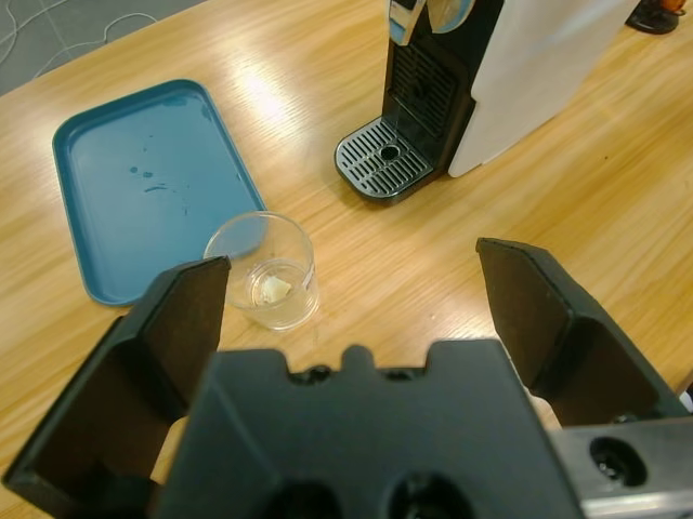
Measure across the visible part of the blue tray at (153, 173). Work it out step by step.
Real span: about 17.3 cm
Edges: (70, 225), (233, 143)
Apparent span = sqrt((233 - 70)^2 + (225 - 143)^2) = 182 px
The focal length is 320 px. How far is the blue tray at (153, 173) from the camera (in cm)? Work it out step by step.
Distance from the camera = focal length * real span / apparent span = 320 * 17.3 / 182 = 30.4 cm
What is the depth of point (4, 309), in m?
0.280
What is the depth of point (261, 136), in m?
0.352
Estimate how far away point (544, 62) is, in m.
0.244
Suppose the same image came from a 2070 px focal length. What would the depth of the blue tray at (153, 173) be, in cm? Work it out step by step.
Distance from the camera = focal length * real span / apparent span = 2070 * 17.3 / 182 = 196.8 cm
